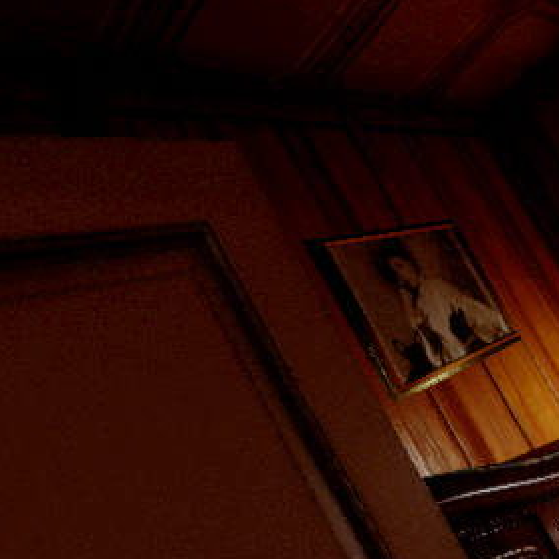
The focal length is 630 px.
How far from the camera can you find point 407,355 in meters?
2.26

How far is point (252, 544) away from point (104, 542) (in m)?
0.18

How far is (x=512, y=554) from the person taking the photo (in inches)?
47.9

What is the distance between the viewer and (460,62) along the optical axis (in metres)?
3.20

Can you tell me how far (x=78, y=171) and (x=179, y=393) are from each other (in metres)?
0.32

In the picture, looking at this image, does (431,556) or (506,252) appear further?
(506,252)

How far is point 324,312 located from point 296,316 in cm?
6

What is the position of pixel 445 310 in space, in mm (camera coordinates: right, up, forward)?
(677, -140, 2569)

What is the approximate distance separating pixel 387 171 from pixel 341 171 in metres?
0.32

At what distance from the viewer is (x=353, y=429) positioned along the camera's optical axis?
0.91 meters

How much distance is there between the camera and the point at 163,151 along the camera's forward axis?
100 cm

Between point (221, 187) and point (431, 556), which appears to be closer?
point (431, 556)

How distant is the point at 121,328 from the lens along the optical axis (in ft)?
2.55

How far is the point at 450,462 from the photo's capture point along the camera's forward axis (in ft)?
6.87

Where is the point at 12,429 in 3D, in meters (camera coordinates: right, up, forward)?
(-0.27, -0.15, 0.63)

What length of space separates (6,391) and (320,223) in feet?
5.96

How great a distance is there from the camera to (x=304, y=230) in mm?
2310

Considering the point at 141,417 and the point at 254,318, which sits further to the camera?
the point at 254,318

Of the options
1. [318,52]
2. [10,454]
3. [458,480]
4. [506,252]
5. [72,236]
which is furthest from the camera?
[506,252]

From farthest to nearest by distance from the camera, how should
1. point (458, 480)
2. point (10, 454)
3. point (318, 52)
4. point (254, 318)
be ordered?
point (318, 52) → point (458, 480) → point (254, 318) → point (10, 454)

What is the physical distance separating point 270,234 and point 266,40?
1486mm

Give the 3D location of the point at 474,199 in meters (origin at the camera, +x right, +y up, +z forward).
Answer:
(1.00, 0.38, 3.31)

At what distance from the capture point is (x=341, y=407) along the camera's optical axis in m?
0.92
